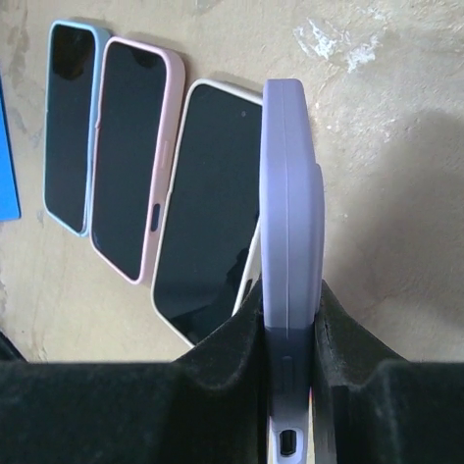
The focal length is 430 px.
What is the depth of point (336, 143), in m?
0.192
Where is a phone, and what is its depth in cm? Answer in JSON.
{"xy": [142, 88], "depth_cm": 25.0}
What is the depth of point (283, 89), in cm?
11.5
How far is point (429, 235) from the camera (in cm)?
17.2
